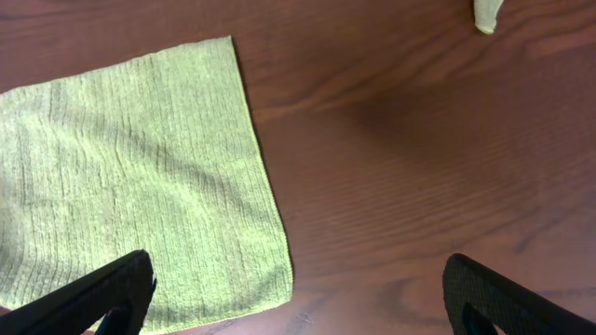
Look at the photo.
the green cloth located at (133,175) from gripper fingertips = 286 mm
